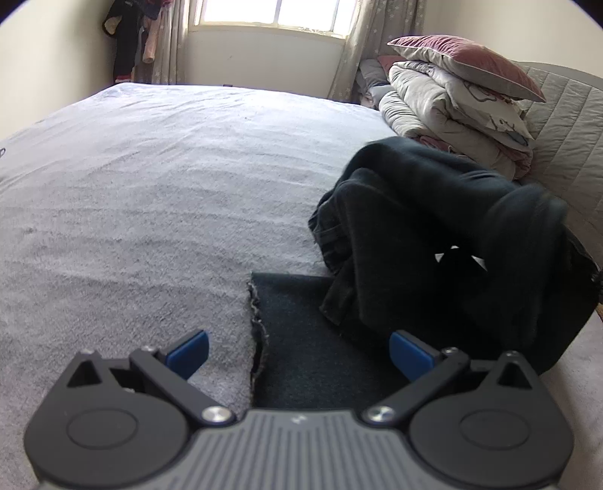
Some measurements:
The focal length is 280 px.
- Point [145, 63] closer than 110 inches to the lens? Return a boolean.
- True
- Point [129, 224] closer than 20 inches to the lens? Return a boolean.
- True
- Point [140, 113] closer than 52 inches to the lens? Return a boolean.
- True
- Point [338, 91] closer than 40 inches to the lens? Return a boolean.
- False
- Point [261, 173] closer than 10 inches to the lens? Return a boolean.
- False
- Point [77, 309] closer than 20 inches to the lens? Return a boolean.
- True
